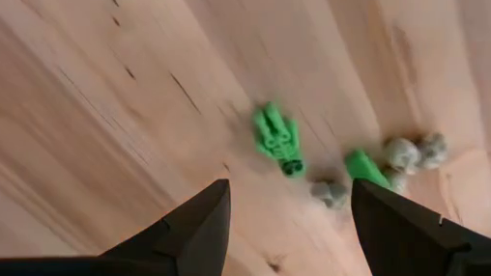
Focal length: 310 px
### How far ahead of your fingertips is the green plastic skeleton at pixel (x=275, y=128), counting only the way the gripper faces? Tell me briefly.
Roughly 3.0 cm.

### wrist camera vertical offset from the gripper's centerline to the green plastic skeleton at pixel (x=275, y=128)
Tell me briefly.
I'd say 1.2 cm up.

